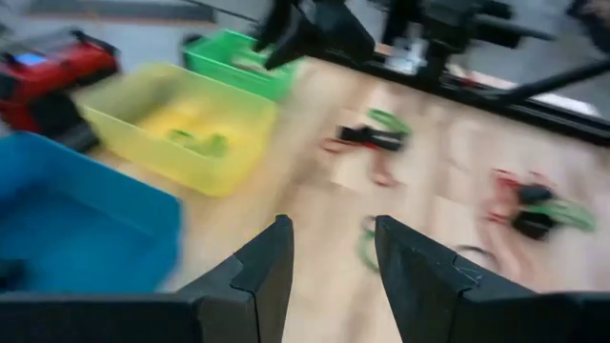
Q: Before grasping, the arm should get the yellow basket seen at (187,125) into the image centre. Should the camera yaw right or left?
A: left
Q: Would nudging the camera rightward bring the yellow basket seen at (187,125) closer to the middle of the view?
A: no
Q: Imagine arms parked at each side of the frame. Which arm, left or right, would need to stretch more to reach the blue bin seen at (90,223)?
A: right
